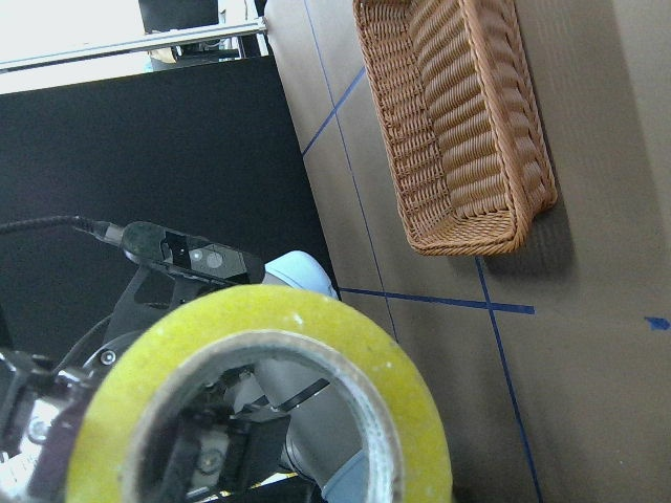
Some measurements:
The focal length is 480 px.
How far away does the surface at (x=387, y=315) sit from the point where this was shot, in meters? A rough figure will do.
1.05 meters
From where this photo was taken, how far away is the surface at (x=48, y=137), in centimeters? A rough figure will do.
125 centimeters
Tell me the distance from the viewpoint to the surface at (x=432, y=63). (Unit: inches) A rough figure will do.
23 inches
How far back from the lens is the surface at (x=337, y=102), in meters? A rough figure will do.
0.99 meters
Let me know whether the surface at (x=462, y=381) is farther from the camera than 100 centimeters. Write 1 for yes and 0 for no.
0
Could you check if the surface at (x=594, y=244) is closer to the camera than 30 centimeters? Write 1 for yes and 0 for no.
0
